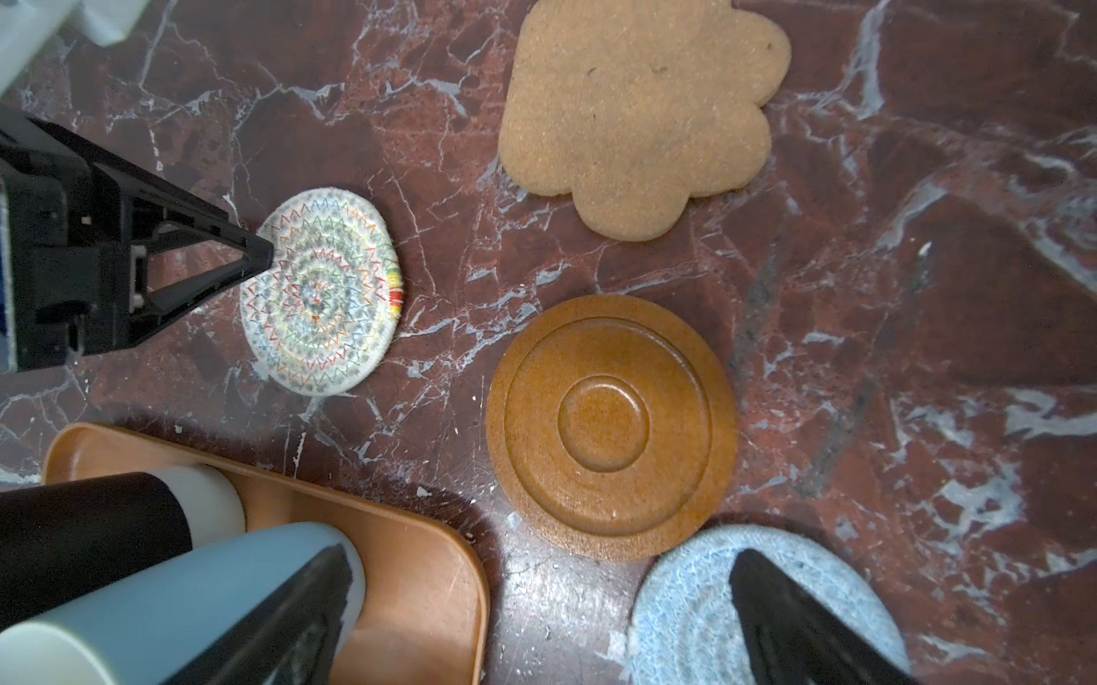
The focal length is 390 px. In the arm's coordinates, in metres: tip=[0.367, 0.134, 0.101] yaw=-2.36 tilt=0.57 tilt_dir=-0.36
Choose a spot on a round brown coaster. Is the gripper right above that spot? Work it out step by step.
Round brown coaster: at (611, 401)
Going straight down, the gripper lands at: (577, 471)
Offset right in the image ≈ 0.015 m
Offset up in the image ≈ 0.030 m
Image right, in the arm's axes = (cos(yaw), sin(yaw)) = (cos(-2.36), sin(-2.36)) = (-0.710, -0.704)
Image up, in the arm's axes = (-sin(yaw), cos(yaw)) = (0.704, -0.710)
Move = offset right × image right + offset up × image up = 0.015 × (-0.710, -0.704) + 0.030 × (0.704, -0.710) = (0.010, -0.032) m
Goal = tip + move = (0.367, 0.134) + (0.010, -0.032) = (0.377, 0.102) m
Distance to move = √(0.010² + (-0.032)²) = 0.034 m
Lined up (within 0.02 m)? 0.034 ≥ 0.02, so no
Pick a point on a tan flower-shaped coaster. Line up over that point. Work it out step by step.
Tan flower-shaped coaster: at (641, 84)
Going straight down, the gripper lands at: (577, 471)
Offset right in the image ≈ 0.031 m
Offset up in the image ≈ 0.163 m
Image right, in the arm's axes = (cos(yaw), sin(yaw)) = (cos(-2.36), sin(-2.36)) = (-0.710, -0.704)
Image up, in the arm's axes = (-sin(yaw), cos(yaw)) = (0.704, -0.710)
Move = offset right × image right + offset up × image up = 0.031 × (-0.710, -0.704) + 0.163 × (0.704, -0.710) = (0.093, -0.138) m
Goal = tip + move = (0.367, 0.134) + (0.093, -0.138) = (0.460, -0.004) m
Distance to move = √(0.093² + (-0.138)²) = 0.166 m
Lined up already (within 0.02 m)? 0.166 ≥ 0.02, so no
